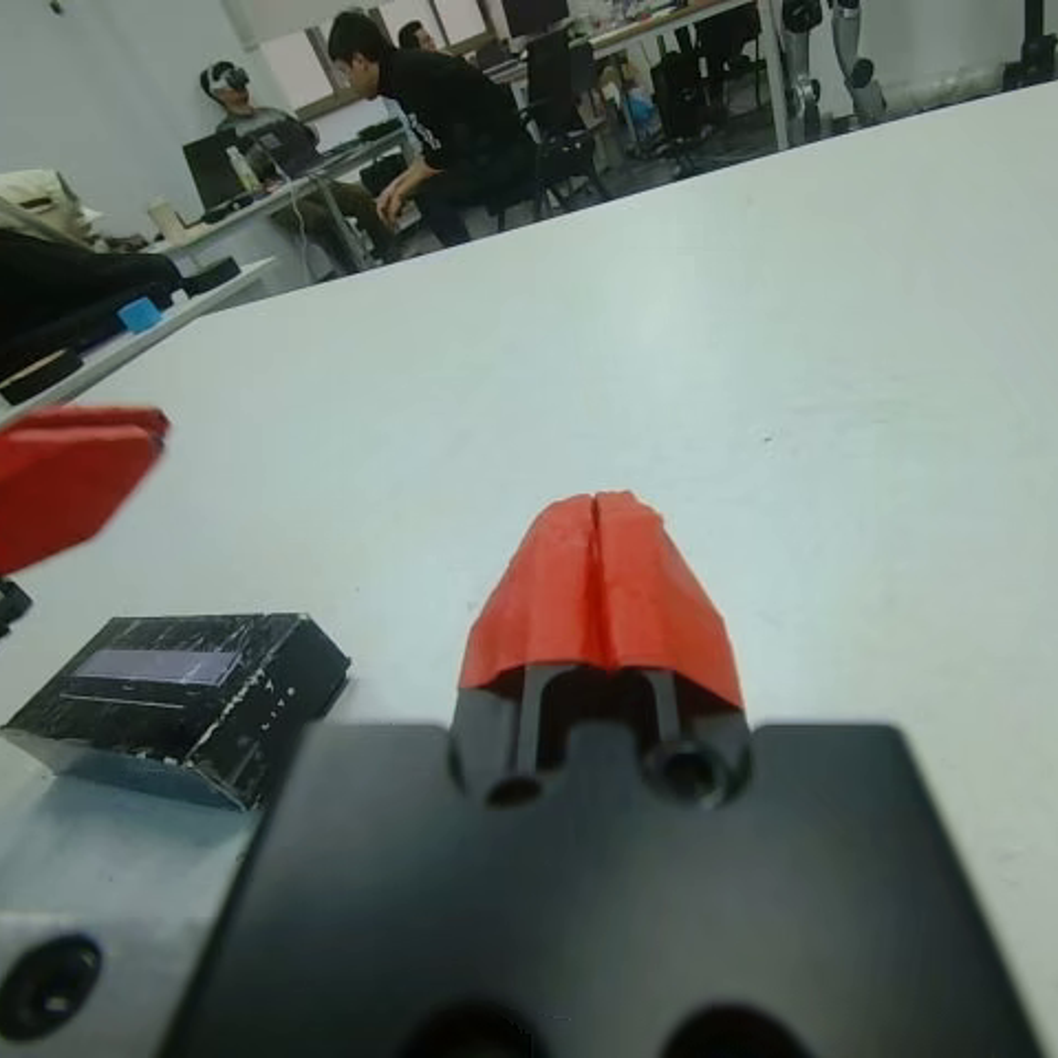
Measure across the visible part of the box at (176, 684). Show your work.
Physical size ≈ 6.0 cm
Edge pixels: (154, 793), (191, 618)
Size in the image = √((191 − 154)² + (793 − 618)²) = 179 px
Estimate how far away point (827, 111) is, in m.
2.577
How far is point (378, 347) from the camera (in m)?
0.519
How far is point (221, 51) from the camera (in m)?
2.993
